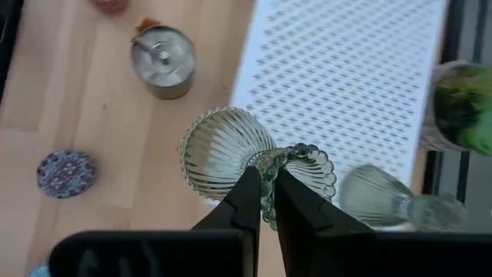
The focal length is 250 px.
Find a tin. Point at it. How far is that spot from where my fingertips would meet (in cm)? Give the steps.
Where the fingertips would meet: at (269, 181), depth ≈ 10.9 cm
Tin: at (163, 52), depth ≈ 29.8 cm
Ahead = object depth - fingertip depth = 29.8 - 10.9 = 18.9 cm
Right of the fingertips ≈ -10.9 cm
Down from the fingertips ≈ -12.1 cm
Total distance = √(ahead² + right² + down²) = √(18.9² + (-10.9)² + (-12.1)²) = 24.9 cm
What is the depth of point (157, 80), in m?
0.297
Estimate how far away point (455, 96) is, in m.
0.332
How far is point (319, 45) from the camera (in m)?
0.273
